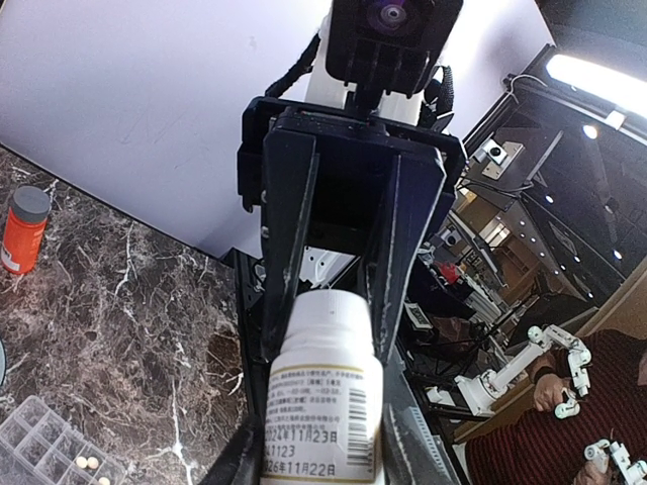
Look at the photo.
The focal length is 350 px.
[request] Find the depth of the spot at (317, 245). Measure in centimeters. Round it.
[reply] Looks like 17cm.
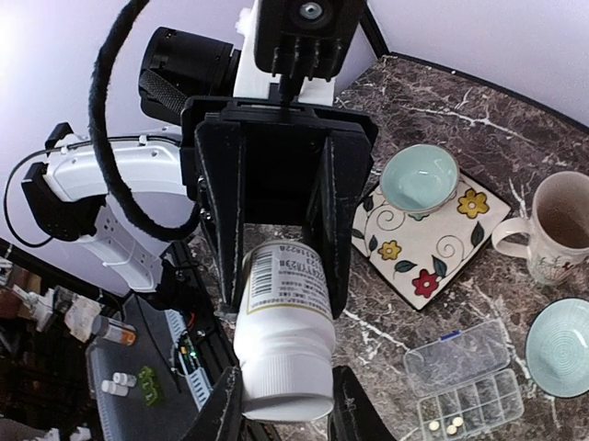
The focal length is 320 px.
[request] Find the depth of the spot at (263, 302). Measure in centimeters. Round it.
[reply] Looks like 9cm.
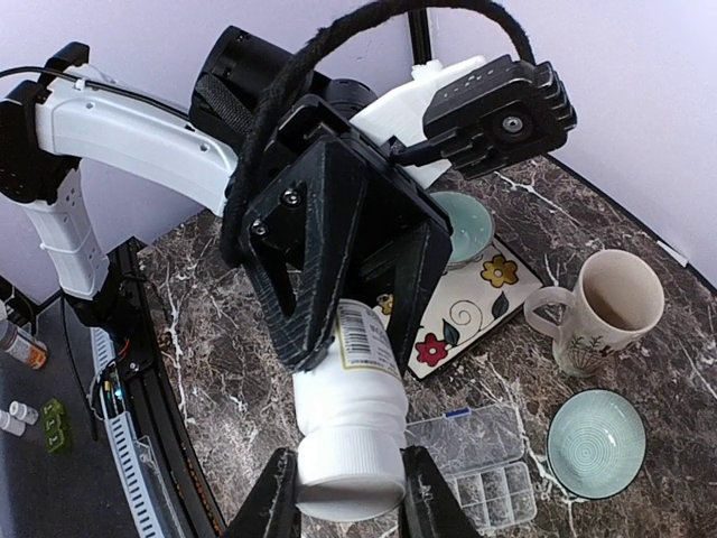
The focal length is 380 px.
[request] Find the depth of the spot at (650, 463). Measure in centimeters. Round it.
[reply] Looks like 30cm.
